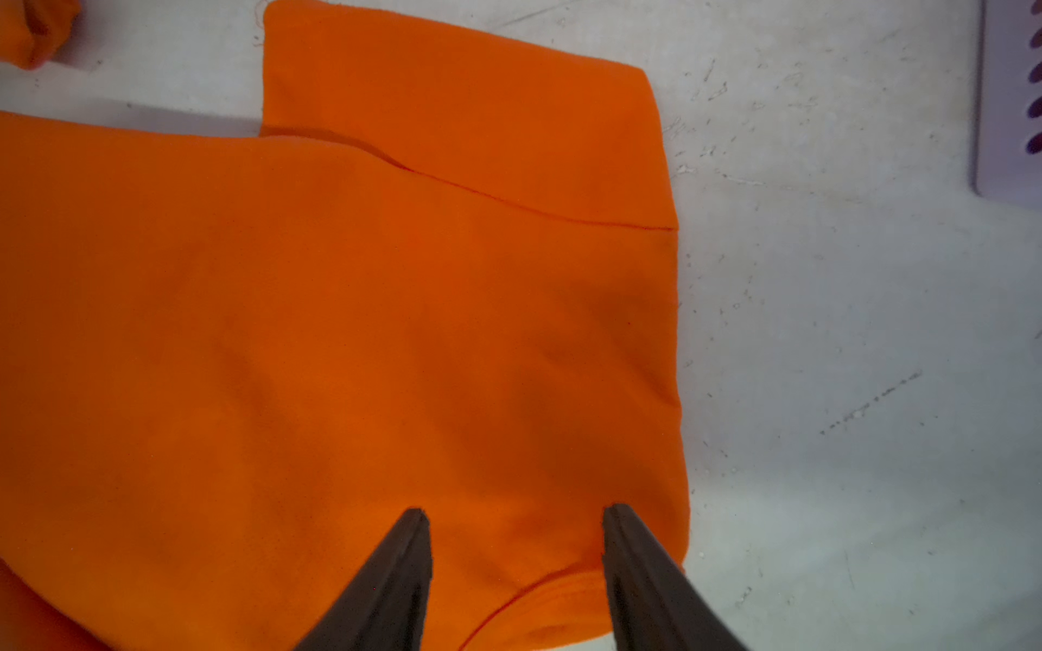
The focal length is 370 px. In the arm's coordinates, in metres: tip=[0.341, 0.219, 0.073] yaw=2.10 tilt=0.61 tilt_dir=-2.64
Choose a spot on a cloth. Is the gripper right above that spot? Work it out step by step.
Cloth: at (345, 319)
Going straight down, the gripper lands at: (515, 482)
Error right in the picture ≈ -0.063 m
Error up in the picture ≈ 0.054 m
Picture right, in the arm's axes = (cos(yaw), sin(yaw)) = (cos(2.10), sin(2.10)) = (-0.505, 0.863)
Picture up, in the arm's axes = (-sin(yaw), cos(yaw)) = (-0.863, -0.505)
Move = error right · picture right + error up · picture up = -0.063 · (-0.505, 0.863) + 0.054 · (-0.863, -0.505) = (-0.015, -0.082) m
Target = tip + move = (0.341, 0.219) + (-0.015, -0.082) = (0.326, 0.137) m
Distance to move = √((-0.015)² + (-0.082)²) = 0.083 m
Lined up (within 0.02 m)? 0.083 ≥ 0.02, so no
